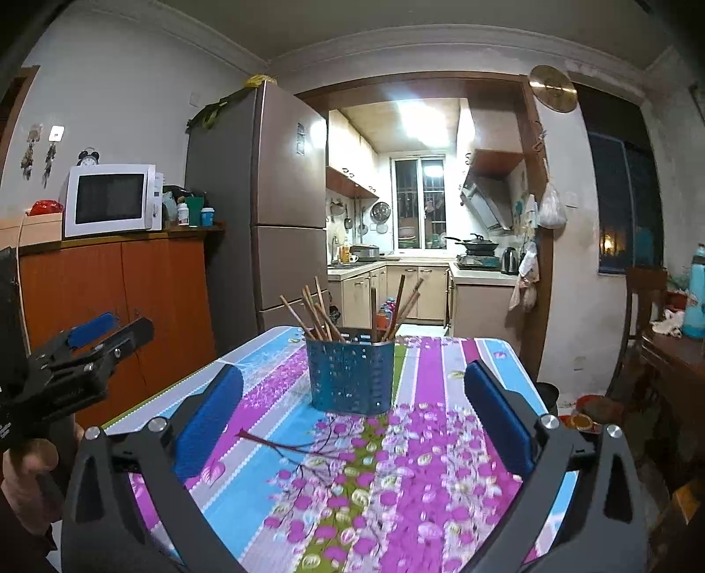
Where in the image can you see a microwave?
(110,199)

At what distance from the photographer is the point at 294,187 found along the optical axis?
119.8cm

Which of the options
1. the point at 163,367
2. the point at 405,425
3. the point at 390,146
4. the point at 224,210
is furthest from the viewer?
the point at 390,146

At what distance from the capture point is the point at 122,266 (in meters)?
0.665

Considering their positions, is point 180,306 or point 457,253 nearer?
point 180,306

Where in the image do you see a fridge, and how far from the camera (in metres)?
(282,207), 1.129 metres

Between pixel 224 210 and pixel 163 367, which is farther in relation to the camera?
pixel 224 210

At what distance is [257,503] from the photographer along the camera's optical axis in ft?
0.779

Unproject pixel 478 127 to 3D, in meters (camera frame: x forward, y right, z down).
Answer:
(1.450, 0.851, -1.117)

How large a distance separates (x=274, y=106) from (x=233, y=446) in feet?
4.138

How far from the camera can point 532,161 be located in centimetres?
125.2

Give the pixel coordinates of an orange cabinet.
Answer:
(119, 291)

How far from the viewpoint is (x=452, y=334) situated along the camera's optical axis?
1.827 metres

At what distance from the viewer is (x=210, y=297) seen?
3.917 feet

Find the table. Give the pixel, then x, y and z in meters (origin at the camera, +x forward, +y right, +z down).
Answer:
(441, 441), at (0.351, 0.133, 0.227)

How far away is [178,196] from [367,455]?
1.204m

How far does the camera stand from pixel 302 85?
1505 mm

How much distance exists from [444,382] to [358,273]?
1824 millimetres

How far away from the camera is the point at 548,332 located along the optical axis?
4.179ft

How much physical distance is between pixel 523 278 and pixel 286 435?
1.520m

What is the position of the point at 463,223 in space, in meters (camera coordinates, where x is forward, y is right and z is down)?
(3.329, 1.463, -0.915)
